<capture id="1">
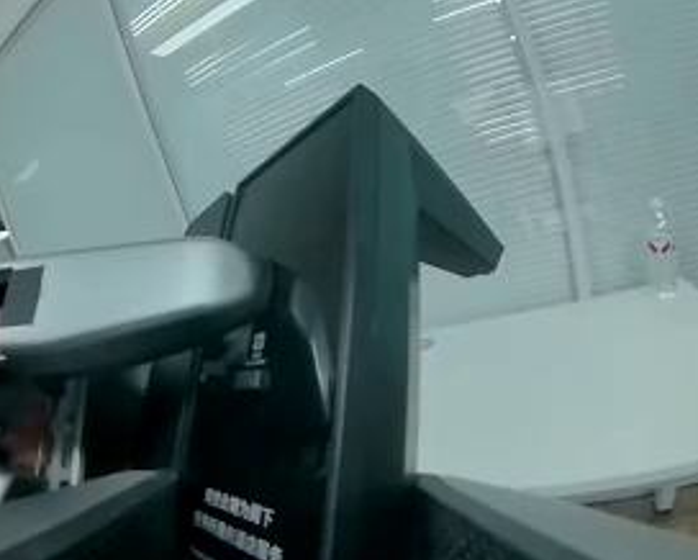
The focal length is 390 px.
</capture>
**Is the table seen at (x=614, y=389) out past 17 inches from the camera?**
yes

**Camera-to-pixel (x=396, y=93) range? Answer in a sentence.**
The camera is separated from pixel (x=396, y=93) by 38.3 inches.

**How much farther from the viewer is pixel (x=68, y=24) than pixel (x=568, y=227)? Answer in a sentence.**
The depth of pixel (x=68, y=24) minus the depth of pixel (x=568, y=227) comes out to 6.9 inches.

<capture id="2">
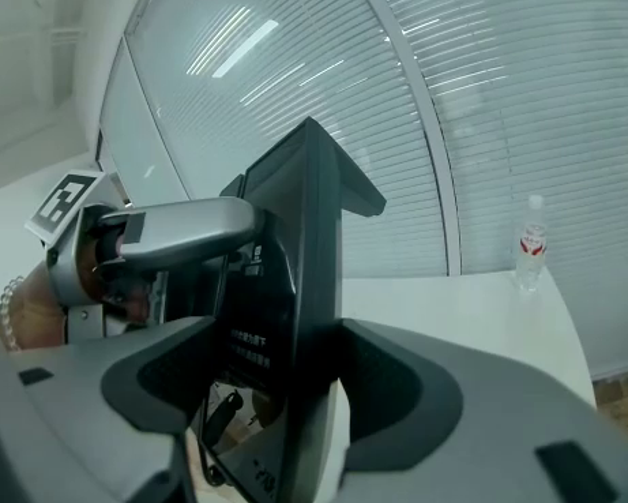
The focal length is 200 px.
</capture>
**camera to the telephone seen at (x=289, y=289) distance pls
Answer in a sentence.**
The camera sees the telephone seen at (x=289, y=289) at a depth of 3.9 inches.

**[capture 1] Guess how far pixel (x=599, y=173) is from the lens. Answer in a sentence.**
The range from the camera to pixel (x=599, y=173) is 35.5 inches.

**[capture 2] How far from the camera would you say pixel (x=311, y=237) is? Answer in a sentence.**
The distance from the camera to pixel (x=311, y=237) is 4.0 inches.

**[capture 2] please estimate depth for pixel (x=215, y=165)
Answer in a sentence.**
From where the picture was taken, pixel (x=215, y=165) is about 30.0 inches away.

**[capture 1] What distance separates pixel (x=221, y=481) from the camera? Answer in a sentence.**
Seen from the camera, pixel (x=221, y=481) lies at a depth of 4.2 inches.

